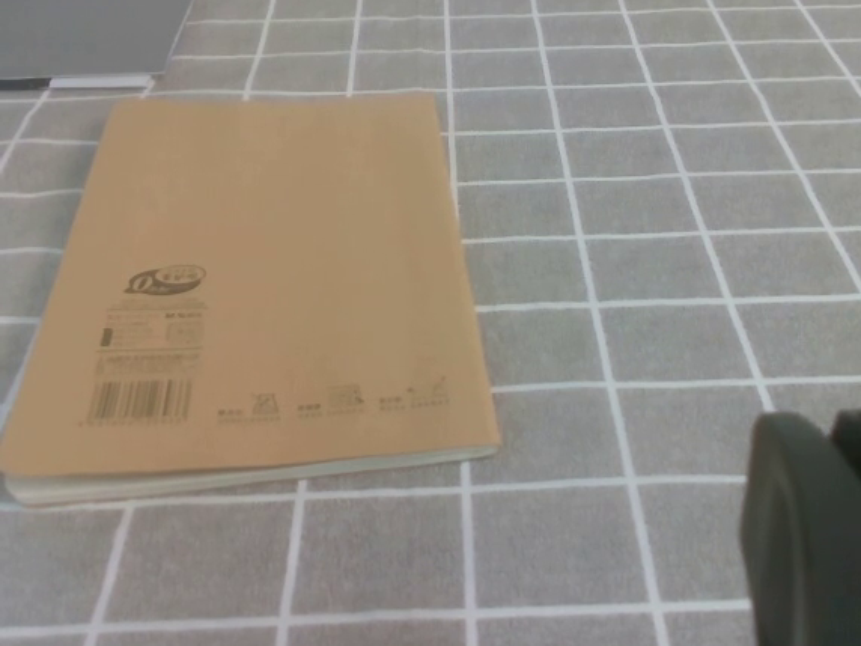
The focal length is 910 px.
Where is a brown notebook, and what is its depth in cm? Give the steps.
Location: (270, 277)
Opposite edges: (47, 308), (464, 260)
Apparent size = sqrt((464 - 47)**2 + (308 - 260)**2) = 420 px
Real size ~ 15.3 cm
Depth = focal length * real size / apparent size = 910 * 15.3 / 420 = 33.1 cm
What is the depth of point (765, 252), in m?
0.357
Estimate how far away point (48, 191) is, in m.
0.401
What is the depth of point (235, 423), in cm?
29.2
